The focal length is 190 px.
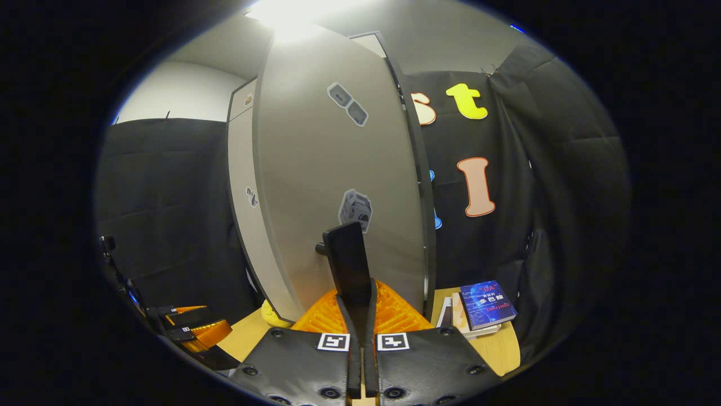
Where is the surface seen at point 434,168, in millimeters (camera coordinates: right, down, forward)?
(338, -205, 781)

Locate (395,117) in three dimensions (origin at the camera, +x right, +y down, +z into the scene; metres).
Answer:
(0.054, -0.161, 0.252)

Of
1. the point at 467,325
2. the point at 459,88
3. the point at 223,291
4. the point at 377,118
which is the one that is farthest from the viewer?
the point at 223,291

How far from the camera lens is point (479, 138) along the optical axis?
0.709 meters

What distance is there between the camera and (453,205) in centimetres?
78.9

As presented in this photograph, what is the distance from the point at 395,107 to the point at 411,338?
0.321 metres

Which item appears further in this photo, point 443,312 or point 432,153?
point 432,153

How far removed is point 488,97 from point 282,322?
1.568m

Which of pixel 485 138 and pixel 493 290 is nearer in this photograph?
pixel 493 290

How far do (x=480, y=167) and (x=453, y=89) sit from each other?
515 millimetres

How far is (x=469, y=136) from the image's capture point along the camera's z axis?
720 millimetres

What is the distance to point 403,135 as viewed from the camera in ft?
0.868

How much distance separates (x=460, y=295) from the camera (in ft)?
1.960

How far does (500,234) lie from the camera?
74.9 centimetres

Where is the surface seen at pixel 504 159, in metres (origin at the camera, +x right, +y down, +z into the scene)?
(0.738, -0.275, 0.687)

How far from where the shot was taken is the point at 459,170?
758mm

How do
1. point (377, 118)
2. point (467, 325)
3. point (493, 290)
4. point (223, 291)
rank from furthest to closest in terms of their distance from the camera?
point (223, 291)
point (493, 290)
point (467, 325)
point (377, 118)

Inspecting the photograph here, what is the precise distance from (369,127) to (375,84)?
0.102 m

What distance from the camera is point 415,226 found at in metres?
0.289

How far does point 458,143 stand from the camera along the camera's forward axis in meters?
0.740

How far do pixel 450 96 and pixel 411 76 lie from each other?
254mm

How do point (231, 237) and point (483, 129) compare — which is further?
point (231, 237)

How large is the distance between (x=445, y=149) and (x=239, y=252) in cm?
138.8
